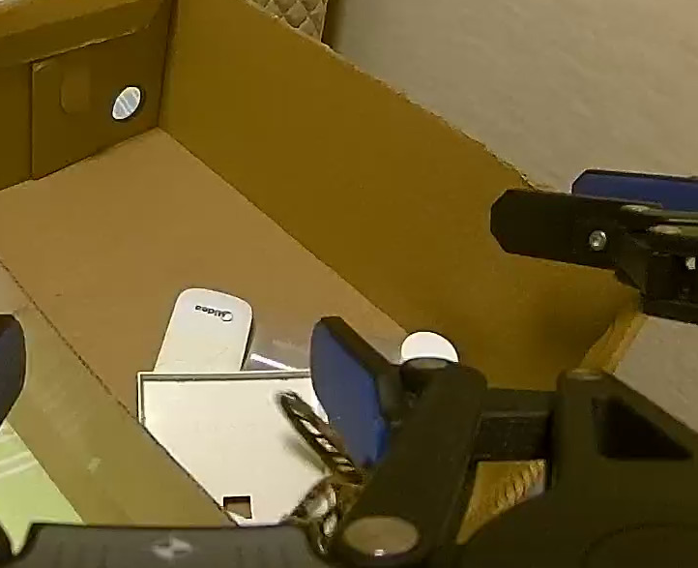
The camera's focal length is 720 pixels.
The surface at (72, 145) lies at roughly 43.1 centimeters from the camera.
Between the surface at (353, 162) and the surface at (92, 379), the lens is nearest to the surface at (92, 379).
From the lens, the surface at (206, 302) is about 38.1 centimeters away.
The surface at (263, 430) is at a depth of 33.8 centimeters.
